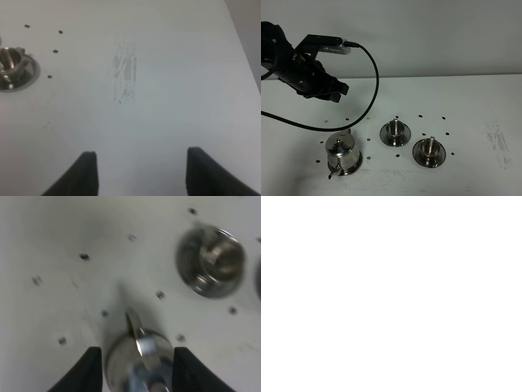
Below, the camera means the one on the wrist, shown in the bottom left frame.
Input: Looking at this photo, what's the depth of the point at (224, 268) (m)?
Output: About 0.290m.
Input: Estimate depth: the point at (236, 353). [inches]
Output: The depth is 12.8in.
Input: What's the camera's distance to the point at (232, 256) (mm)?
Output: Around 288mm.
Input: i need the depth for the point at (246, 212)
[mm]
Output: 325mm from the camera.
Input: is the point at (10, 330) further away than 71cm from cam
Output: no
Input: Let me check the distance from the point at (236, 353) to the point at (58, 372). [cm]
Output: Looks like 22.8cm.
